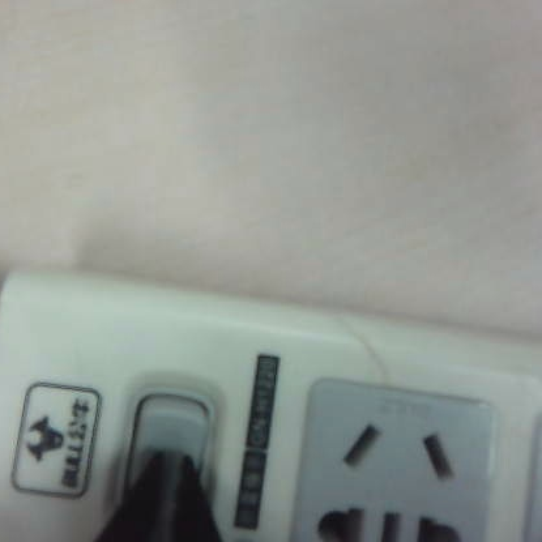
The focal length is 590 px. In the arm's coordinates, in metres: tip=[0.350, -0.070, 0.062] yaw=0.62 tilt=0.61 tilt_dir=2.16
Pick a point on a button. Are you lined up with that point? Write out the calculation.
Button: at (169, 439)
Going straight down, the gripper lands at: (182, 420)
Error right in the image ≈ 0.000 m
Error up in the image ≈ 0.005 m (measured in the arm's xy plane; from this camera angle, the point appears below the landing spot)
Image right, in the arm's axes = (cos(yaw), sin(yaw)) = (cos(0.62), sin(0.62)) = (0.814, 0.581)
Image up, in the arm's axes = (-sin(yaw), cos(yaw)) = (-0.581, 0.814)
Move = error right · image right + error up · image up = 0.000 · (0.814, 0.581) + 0.005 · (-0.581, 0.814) = (-0.003, 0.004) m
New position = tip + move = (0.350, -0.070) + (-0.003, 0.004) = (0.347, -0.066) m
Distance to move = √((-0.003)² + 0.004²) = 0.005 m
Lined up (within 0.02 m)? 0.005 < 0.02, so yes
